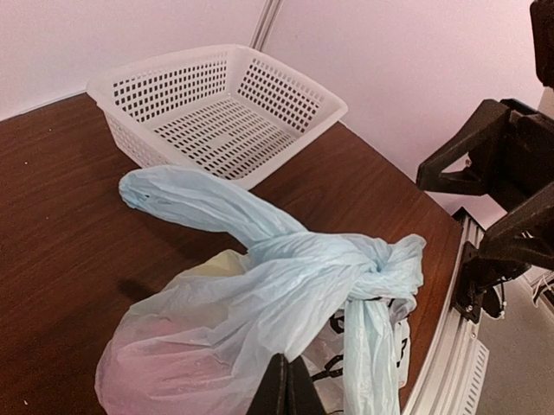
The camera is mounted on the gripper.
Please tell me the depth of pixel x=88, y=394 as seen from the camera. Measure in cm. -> 18.3cm.
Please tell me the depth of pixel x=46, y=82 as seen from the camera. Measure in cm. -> 35.5cm.
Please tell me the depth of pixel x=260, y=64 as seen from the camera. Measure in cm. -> 50.5cm.
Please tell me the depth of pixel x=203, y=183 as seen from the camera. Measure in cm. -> 16.3cm.
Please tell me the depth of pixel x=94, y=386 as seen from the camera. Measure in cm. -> 18.9cm.
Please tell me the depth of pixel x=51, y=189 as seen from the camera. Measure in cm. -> 28.5cm.
